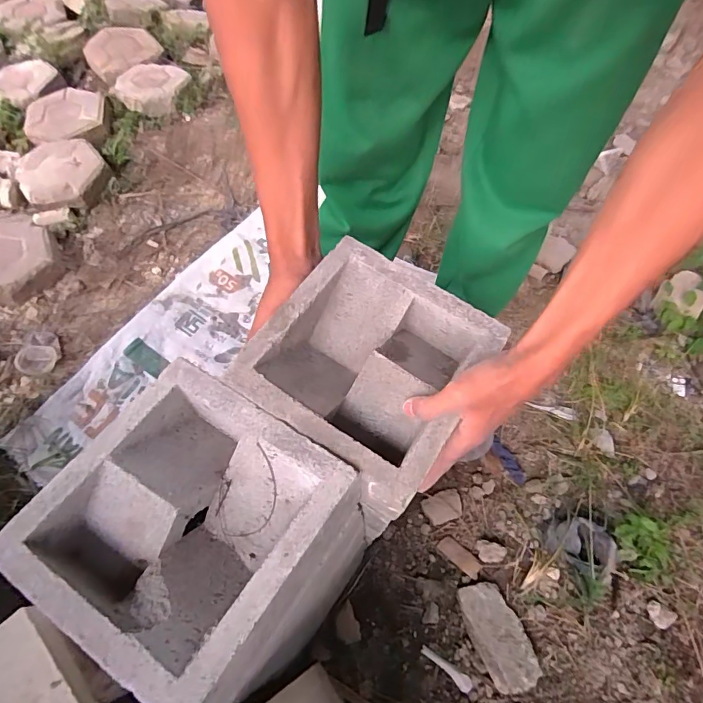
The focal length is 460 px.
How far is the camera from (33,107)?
1295 mm

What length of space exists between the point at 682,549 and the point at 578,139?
682mm

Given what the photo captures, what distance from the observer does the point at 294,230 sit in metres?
0.445

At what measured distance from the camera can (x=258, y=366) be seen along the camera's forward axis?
410mm

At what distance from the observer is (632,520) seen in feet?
2.324

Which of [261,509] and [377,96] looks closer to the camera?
[261,509]

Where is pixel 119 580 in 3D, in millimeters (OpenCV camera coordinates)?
(-189, 188, 378)

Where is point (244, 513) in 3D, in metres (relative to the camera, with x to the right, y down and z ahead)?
(-0.090, 0.138, 0.387)

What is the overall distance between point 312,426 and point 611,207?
0.281 meters

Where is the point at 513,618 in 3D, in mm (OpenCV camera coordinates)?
(258, 426, 694)

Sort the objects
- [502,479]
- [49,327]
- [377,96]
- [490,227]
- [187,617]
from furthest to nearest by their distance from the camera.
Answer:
[49,327] → [502,479] → [490,227] → [377,96] → [187,617]

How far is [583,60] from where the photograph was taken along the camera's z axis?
1.452 feet

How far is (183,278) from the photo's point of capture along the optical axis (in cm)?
108.3

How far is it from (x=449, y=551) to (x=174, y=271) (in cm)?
85.1

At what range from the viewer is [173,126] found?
131.0 centimetres

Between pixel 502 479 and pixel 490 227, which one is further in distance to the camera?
pixel 502 479

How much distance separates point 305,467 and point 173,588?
132 mm

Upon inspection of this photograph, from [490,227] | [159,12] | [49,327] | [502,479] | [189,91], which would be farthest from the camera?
[159,12]

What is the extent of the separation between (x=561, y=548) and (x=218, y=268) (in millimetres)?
917

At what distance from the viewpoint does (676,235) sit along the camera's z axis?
0.299 m

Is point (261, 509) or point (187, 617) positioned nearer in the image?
point (187, 617)

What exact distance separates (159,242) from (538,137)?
910 mm

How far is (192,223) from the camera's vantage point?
117.1 cm
